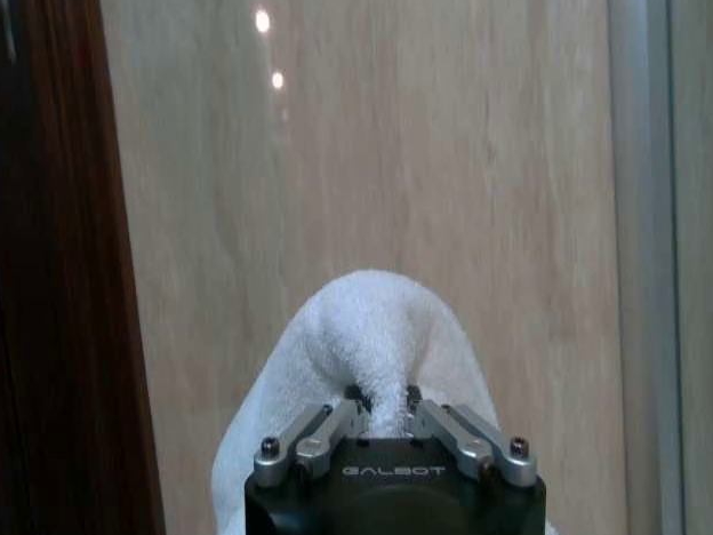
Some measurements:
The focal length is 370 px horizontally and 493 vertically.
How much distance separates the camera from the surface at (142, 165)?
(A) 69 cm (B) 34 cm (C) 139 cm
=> (B) 34 cm
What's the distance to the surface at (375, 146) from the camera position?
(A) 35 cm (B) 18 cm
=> (A) 35 cm
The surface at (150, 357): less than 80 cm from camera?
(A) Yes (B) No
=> (A) Yes
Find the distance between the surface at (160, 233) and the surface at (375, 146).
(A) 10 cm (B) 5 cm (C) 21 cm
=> (C) 21 cm
